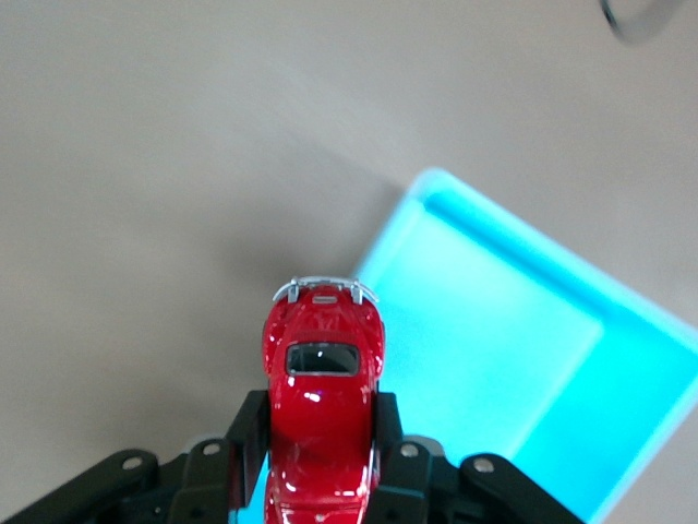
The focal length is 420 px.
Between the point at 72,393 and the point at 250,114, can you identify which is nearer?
the point at 250,114

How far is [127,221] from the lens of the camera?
35.1cm

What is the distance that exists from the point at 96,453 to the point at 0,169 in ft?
0.849

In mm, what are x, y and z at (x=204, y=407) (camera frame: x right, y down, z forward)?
(-133, 131, 381)

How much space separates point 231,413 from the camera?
1.257 ft

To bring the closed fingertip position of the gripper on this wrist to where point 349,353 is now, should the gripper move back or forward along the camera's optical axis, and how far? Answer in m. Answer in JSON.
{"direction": "back", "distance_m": 0.023}

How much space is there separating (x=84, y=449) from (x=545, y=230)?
0.460 metres

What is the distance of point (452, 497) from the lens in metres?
0.105

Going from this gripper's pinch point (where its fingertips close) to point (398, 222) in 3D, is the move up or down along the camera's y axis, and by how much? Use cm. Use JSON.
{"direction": "up", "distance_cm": 9.5}

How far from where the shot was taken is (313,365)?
0.140m

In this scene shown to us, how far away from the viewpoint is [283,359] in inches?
5.66

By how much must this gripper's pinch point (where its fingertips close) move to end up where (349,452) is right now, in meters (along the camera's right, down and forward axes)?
(0.010, 0.002, -0.027)

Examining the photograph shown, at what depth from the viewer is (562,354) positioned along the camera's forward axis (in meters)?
0.390

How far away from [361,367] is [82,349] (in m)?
0.332

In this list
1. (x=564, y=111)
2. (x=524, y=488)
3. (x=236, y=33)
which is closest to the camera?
(x=524, y=488)

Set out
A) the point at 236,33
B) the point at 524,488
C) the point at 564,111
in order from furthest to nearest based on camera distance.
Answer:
the point at 564,111
the point at 236,33
the point at 524,488

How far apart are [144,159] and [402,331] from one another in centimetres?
26.3

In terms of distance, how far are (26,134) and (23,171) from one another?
0.030 metres

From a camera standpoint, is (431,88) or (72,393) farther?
(72,393)

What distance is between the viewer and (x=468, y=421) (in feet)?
1.305

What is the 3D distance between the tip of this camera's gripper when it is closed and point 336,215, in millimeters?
220

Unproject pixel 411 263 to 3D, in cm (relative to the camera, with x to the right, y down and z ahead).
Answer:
(5.2, 0.0, 37.0)

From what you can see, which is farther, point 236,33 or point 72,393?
point 72,393

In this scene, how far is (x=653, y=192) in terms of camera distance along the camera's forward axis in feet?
1.216

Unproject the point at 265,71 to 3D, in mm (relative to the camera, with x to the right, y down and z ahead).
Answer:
(-69, -154, 338)

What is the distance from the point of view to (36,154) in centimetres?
33.8

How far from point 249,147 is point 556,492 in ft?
1.233
